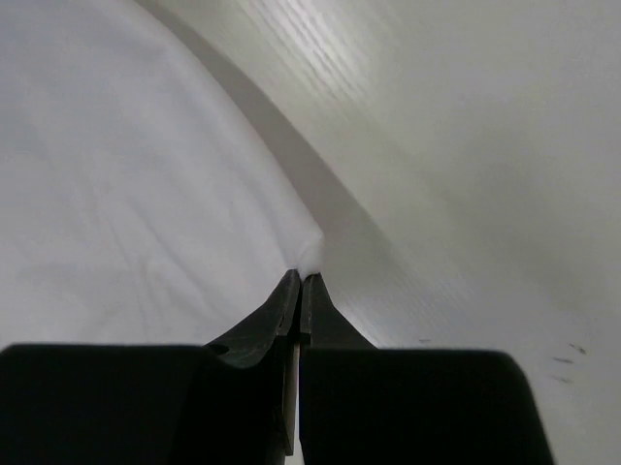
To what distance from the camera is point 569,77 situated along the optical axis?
7.06 inches

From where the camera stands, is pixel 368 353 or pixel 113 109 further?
pixel 113 109

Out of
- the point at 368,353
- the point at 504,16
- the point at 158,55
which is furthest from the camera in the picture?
the point at 158,55

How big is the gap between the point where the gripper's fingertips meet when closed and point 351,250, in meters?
0.08

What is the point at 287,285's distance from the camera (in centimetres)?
12.2

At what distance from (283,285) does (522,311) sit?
0.16 metres

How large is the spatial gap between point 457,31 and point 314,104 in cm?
7.7

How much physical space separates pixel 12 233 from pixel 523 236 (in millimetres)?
331

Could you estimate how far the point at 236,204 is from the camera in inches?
8.72

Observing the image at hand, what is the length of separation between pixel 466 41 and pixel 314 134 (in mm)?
87

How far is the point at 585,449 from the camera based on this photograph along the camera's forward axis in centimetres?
23.9

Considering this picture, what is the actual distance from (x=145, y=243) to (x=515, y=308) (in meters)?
0.23

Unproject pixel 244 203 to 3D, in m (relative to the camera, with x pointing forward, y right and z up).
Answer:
(0.220, -0.043, 0.015)

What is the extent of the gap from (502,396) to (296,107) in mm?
193

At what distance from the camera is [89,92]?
0.22m

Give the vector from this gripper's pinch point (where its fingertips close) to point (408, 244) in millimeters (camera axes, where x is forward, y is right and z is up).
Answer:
(69, 57, 11)

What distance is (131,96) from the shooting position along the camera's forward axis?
0.706ft

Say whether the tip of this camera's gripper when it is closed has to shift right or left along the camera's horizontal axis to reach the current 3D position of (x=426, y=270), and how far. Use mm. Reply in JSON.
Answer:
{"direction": "right", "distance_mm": 68}

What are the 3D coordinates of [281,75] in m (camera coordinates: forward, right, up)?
(0.201, -0.020, 0.082)

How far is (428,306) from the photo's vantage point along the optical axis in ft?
0.75

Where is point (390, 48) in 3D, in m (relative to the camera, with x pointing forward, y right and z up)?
(0.188, 0.035, 0.090)

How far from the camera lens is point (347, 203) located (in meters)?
0.22

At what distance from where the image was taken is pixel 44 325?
285 millimetres

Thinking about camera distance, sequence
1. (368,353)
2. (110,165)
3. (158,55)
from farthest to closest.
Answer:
1. (110,165)
2. (158,55)
3. (368,353)

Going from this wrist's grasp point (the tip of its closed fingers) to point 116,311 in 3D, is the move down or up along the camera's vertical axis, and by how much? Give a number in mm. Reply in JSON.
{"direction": "down", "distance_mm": 39}

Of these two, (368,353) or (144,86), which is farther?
(144,86)
